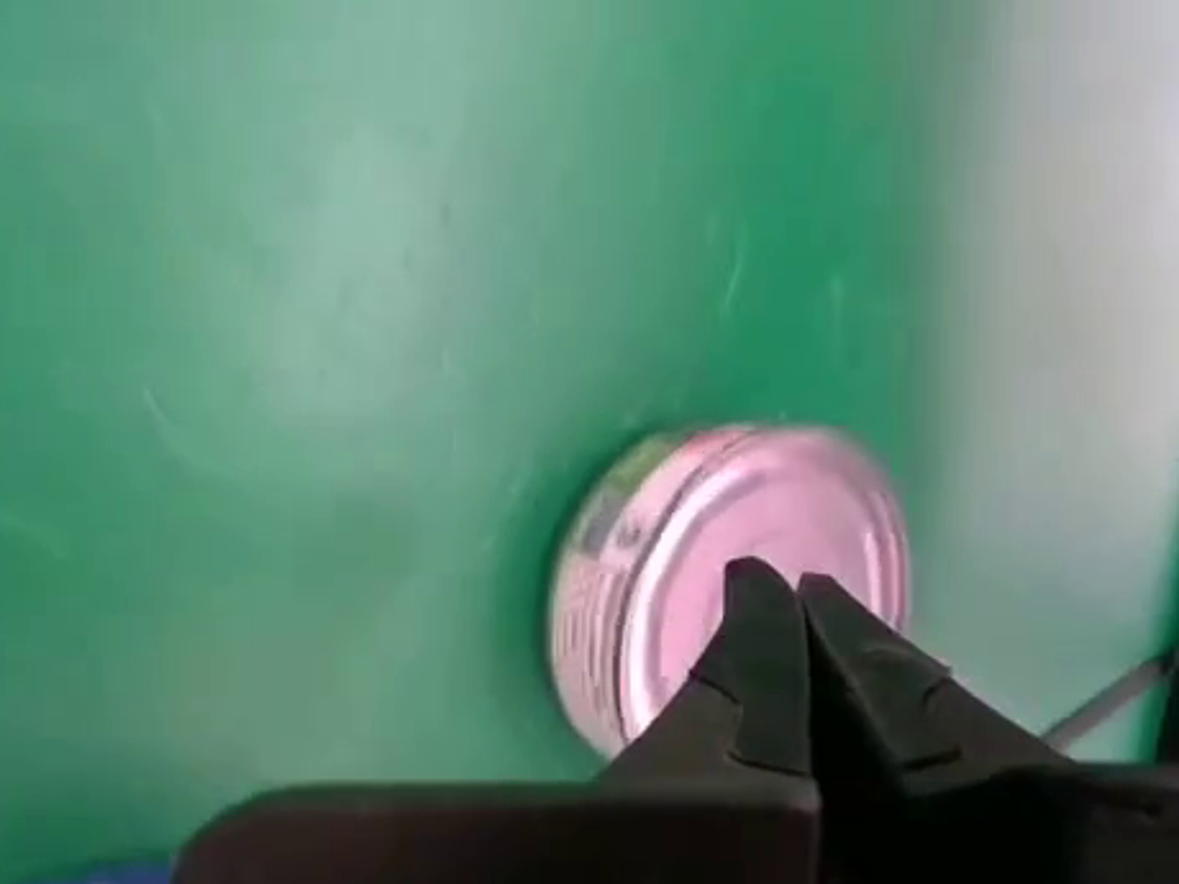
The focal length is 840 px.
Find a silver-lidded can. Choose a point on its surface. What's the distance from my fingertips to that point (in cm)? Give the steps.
Where the fingertips would meet: at (792, 609), depth ≈ 10.9 cm
Silver-lidded can: at (721, 495), depth ≈ 15.5 cm
Ahead = object depth - fingertip depth = 15.5 - 10.9 = 4.6 cm
Right of the fingertips ≈ -0.9 cm
Down from the fingertips ≈ -1.3 cm
Total distance = √(ahead² + right² + down²) = √(4.6² + (-0.9)² + (-1.3)²) = 4.9 cm
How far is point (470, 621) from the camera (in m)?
0.16
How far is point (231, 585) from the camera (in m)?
0.14
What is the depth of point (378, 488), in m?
0.15
